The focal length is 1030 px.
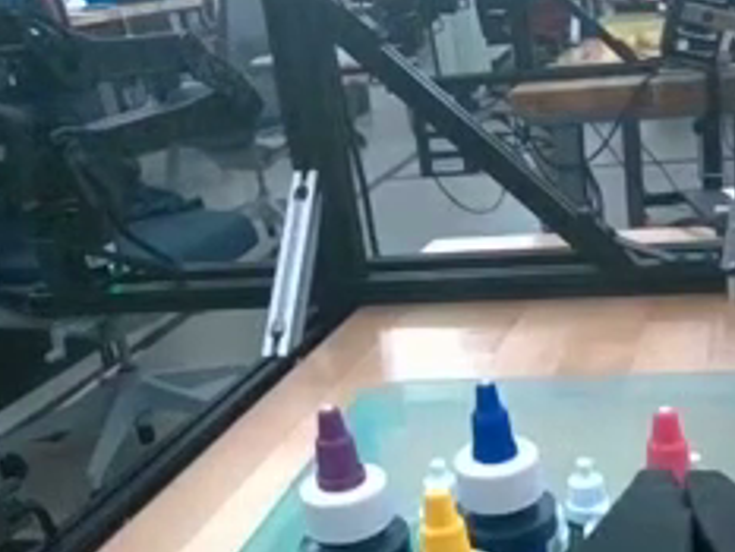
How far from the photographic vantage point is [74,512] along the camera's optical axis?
1.799 feet

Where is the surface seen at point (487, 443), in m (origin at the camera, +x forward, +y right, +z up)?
(0.313, 0.037, -0.051)

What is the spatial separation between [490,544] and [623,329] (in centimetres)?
40.8

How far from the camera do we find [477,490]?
0.309 meters

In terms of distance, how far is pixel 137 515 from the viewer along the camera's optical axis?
0.551 m

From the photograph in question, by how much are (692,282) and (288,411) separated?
1.012 ft

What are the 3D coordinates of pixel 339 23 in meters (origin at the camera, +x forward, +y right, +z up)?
(0.765, -0.016, 0.177)

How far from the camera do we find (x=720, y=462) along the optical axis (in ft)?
1.372

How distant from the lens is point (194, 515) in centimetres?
53.7

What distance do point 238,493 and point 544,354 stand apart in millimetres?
226

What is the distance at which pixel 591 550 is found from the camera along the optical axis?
0.082m

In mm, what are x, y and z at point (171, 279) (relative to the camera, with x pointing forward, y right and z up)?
(913, -157, -5)

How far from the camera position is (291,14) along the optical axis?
0.766m

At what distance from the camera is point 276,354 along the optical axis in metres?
0.738

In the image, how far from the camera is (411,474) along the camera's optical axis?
46.9 cm
